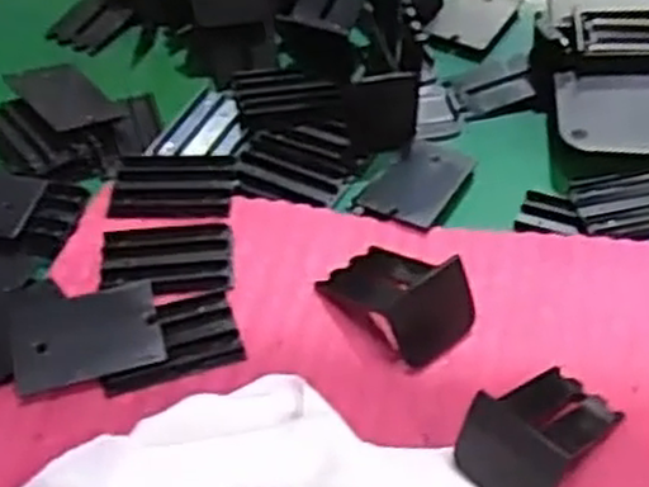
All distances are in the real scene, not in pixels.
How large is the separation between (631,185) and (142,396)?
0.23 metres

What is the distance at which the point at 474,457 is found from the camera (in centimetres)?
33.6

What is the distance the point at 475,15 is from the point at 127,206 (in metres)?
0.22

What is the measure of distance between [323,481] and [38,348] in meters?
0.12

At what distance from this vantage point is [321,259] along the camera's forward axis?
0.41m

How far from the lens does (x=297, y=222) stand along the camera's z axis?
0.43 m

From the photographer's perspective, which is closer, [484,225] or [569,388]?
[569,388]

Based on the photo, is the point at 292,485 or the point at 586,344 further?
the point at 586,344

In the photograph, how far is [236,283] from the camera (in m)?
0.40

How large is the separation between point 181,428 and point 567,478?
13.8 cm

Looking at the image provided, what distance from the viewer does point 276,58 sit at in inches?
19.96

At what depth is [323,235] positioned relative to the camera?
41.9 centimetres

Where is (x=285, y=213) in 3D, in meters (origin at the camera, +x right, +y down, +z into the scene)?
(-0.017, -0.013, 0.431)

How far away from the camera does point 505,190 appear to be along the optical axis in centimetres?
44.3

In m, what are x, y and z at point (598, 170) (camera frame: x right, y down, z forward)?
(0.129, -0.034, 0.450)

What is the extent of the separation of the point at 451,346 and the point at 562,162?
0.13 meters

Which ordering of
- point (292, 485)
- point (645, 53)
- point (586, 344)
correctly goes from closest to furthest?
point (292, 485), point (586, 344), point (645, 53)

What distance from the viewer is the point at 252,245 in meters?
0.42

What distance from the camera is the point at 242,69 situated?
50.5cm

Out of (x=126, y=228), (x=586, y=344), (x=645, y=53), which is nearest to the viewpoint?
(x=586, y=344)

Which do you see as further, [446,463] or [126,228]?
[126,228]

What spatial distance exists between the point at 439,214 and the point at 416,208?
1.0cm

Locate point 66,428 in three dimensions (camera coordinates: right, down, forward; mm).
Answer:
(-94, 68, 361)
